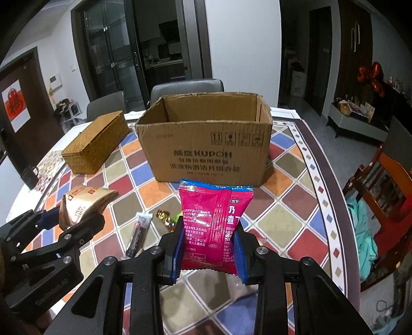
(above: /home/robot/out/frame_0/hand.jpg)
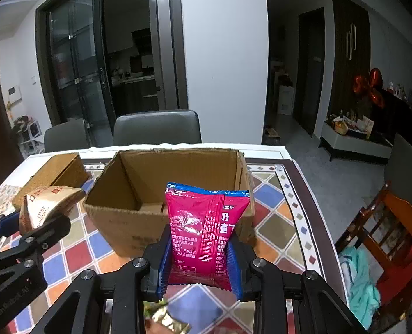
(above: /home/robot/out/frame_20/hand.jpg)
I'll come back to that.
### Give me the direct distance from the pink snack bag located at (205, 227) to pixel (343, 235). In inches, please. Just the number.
21.2

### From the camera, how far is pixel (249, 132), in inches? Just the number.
55.2

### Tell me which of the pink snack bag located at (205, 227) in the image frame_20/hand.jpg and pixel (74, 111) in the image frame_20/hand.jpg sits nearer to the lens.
pink snack bag located at (205, 227) in the image frame_20/hand.jpg

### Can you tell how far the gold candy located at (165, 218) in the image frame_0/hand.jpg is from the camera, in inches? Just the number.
10.7

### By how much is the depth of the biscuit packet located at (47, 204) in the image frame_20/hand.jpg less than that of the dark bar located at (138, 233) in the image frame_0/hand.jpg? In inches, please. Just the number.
5.9

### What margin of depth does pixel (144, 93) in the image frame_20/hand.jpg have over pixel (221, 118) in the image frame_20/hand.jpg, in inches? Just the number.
68.2

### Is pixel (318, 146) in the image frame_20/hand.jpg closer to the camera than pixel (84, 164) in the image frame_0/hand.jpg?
no

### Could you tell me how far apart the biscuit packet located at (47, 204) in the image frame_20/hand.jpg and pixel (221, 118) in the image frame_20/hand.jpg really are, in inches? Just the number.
52.7

